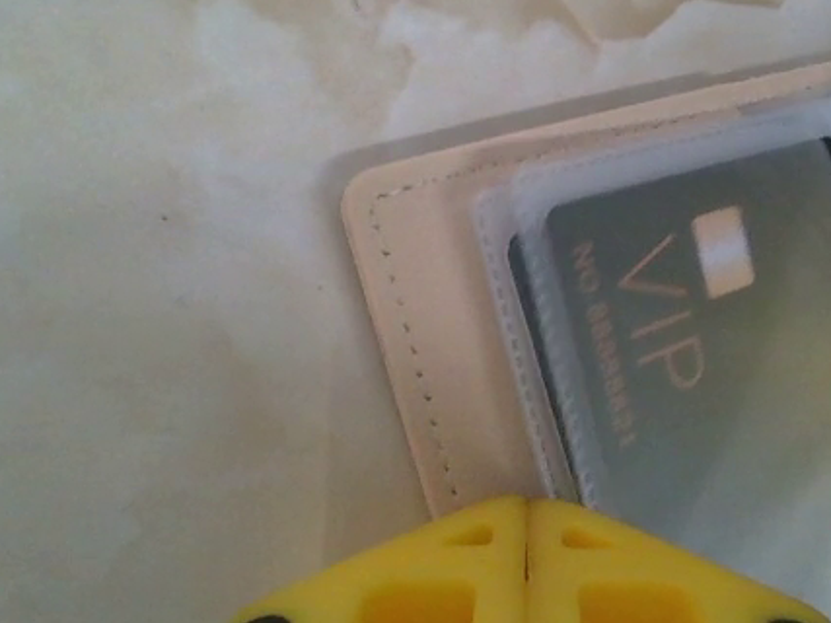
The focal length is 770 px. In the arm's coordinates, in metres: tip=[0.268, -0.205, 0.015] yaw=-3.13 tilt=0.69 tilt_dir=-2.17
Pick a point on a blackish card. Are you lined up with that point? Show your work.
Blackish card: at (728, 370)
Going straight down, the gripper lands at: (514, 531)
Offset right in the image ≈ 0.030 m
Offset up in the image ≈ 0.021 m
Image right, in the arm's axes = (cos(yaw), sin(yaw)) = (cos(-3.13), sin(-3.13)) = (-1.000, -0.012)
Image up, in the arm's axes = (-sin(yaw), cos(yaw)) = (0.012, -1.000)
Move = offset right × image right + offset up × image up = 0.030 × (-1.000, -0.012) + 0.021 × (0.012, -1.000) = (-0.030, -0.021) m
Target = tip + move = (0.268, -0.205) + (-0.030, -0.021) = (0.238, -0.226) m
Distance to move = √((-0.030)² + (-0.021)²) = 0.037 m
Lined up (within 0.02 m)? 0.037 ≥ 0.02, so no
